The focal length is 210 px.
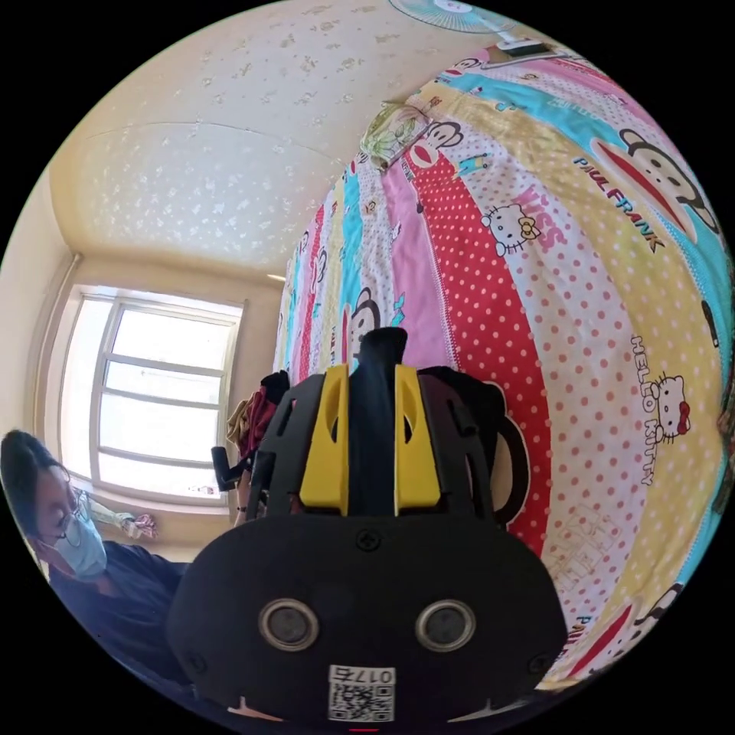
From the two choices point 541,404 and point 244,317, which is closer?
point 541,404

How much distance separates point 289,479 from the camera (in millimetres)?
64

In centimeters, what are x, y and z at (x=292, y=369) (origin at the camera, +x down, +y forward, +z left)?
(-2.2, 84.0, 29.3)

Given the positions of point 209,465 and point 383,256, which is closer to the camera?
point 383,256

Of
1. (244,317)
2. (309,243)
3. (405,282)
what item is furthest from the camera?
(244,317)

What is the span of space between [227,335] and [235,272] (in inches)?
20.96

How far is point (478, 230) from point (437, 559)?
0.33m

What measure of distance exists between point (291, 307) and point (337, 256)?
52.2 cm

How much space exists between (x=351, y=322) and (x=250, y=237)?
48.42 inches

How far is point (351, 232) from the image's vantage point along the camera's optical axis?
56.5 centimetres

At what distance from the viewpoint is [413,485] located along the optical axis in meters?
0.06

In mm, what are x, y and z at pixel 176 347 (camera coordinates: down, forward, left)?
(-221, 1319, 1517)

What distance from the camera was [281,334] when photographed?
1.13 meters

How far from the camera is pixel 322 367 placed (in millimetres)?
583

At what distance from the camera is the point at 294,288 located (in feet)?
3.58

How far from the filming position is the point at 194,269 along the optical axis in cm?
127.7

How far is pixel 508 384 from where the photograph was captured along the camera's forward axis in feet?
0.62

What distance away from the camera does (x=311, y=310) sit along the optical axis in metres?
0.73

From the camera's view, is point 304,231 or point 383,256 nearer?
point 383,256

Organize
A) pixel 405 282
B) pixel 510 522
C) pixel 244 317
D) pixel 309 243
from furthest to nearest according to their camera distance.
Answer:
pixel 244 317 > pixel 309 243 > pixel 405 282 > pixel 510 522

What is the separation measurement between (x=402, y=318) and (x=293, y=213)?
113.9 centimetres

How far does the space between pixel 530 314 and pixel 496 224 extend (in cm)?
12.7

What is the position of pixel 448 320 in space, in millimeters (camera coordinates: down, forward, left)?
(-71, 263, -108)
